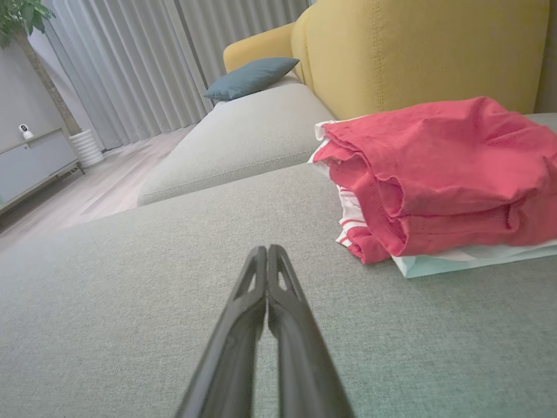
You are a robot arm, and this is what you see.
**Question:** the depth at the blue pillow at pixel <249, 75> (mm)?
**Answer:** 1695 millimeters

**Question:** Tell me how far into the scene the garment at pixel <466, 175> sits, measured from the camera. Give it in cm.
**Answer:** 20 centimeters

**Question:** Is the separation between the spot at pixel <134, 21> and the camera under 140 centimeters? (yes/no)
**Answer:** no

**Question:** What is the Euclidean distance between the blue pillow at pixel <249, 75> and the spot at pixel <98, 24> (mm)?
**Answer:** 2835 millimeters

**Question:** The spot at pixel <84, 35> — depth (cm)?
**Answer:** 333 centimeters

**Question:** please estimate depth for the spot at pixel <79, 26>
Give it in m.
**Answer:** 3.29 meters

